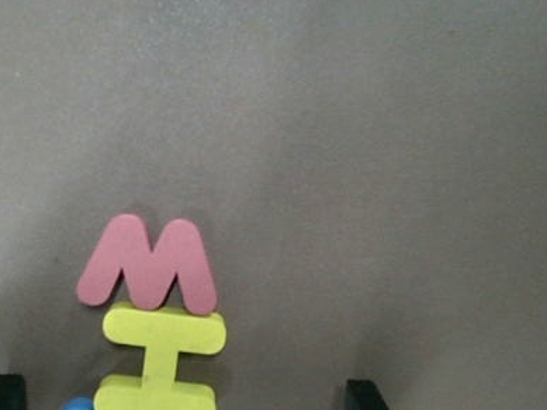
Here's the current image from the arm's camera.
1. How far away does point 380,306 sit from the point where this was shot?
Approximately 15.3 cm
2. If I'm looking through this camera, how far away is point 474,145?
Approximately 15.5 cm
3. Compute the depth of point 324,309 in camera coordinates.
Approximately 15.1 cm
4. Give an estimate of the distance between point 310,339 and point 345,378.
Approximately 1.5 cm
5. I'd like the distance from the camera to point 363,73.
Approximately 15.0 cm
6. From the camera, how far is point 310,339?
Approximately 15.1 cm
7. Give me the depth of point 172,17.
Approximately 14.2 cm
